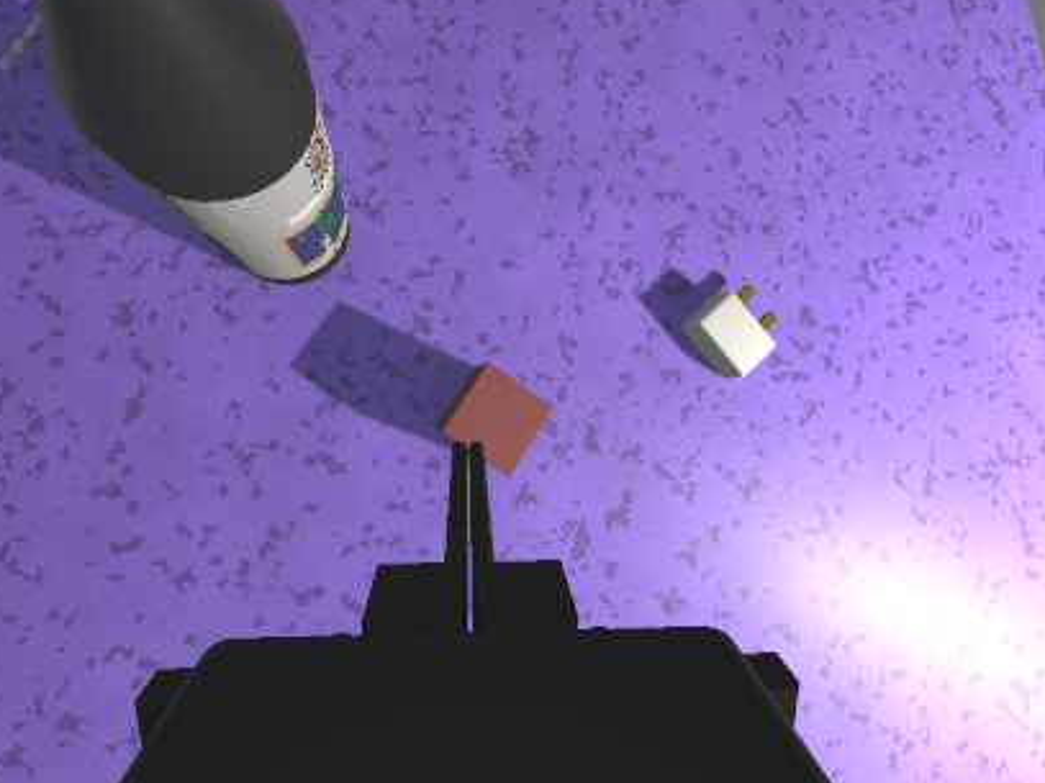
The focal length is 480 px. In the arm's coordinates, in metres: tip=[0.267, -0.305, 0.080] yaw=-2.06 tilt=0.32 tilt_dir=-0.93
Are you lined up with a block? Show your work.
Block: pixel (494, 417)
Spot straight below the gripper: (435, 436)
Gap right in the picture: about 0.025 m
Gap up in the picture: about 0.012 m
Picture right, in the arm's axes = (cos(yaw), sin(yaw)) = (cos(-2.06), sin(-2.06)) = (-0.470, -0.883)
Picture up, in the arm's axes = (-sin(yaw), cos(yaw)) = (0.883, -0.470)
Move = gap right * picture right + gap up * picture up = 0.025 * (-0.470, -0.883) + 0.012 * (0.883, -0.470) = (-0.001, -0.028) m
Goal = tip + move = (0.267, -0.305) + (-0.001, -0.028) = (0.266, -0.333) m
Distance to move = sqrt((-0.001)^2 + (-0.028)^2) = 0.028 m
Lined up (within 0.02 m)? 0.028 >= 0.02, so no
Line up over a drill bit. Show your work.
Drill bit: pixel (19, 42)
Spot straight below the gripper: (435, 436)
Gap right in the picture: about -0.220 m
Gap up in the picture: about 0.211 m
Picture right, in the arm's axes = (cos(yaw), sin(yaw)) = (cos(-2.06), sin(-2.06)) = (-0.470, -0.883)
Picture up, in the arm's axes = (-sin(yaw), cos(yaw)) = (0.883, -0.470)
Move = gap right * picture right + gap up * picture up = -0.220 * (-0.470, -0.883) + 0.211 * (0.883, -0.470) = (0.290, 0.095) m
Goal = tip + move = (0.267, -0.305) + (0.290, 0.095) = (0.557, -0.210) m
Distance to move = sqrt(0.290^2 + 0.095^2) = 0.305 m
Lined up before moving (within 0.02 m)? 0.305 >= 0.02, so no
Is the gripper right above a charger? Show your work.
Charger: pixel (730, 332)
Spot straight below the gripper: (435, 436)
Gap right in the picture: about 0.173 m
Gap up in the picture: about 0.058 m
Picture right, in the arm's axes = (cos(yaw), sin(yaw)) = (cos(-2.06), sin(-2.06)) = (-0.470, -0.883)
Picture up, in the arm's axes = (-sin(yaw), cos(yaw)) = (0.883, -0.470)
Move = gap right * picture right + gap up * picture up = 0.173 * (-0.470, -0.883) + 0.058 * (0.883, -0.470) = (-0.030, -0.180) m
Goal = tip + move = (0.267, -0.305) + (-0.030, -0.180) = (0.237, -0.485) m
Distance to move = sqrt((-0.030)^2 + (-0.180)^2) = 0.182 m
Lined up (within 0.02 m)? 0.182 >= 0.02, so no
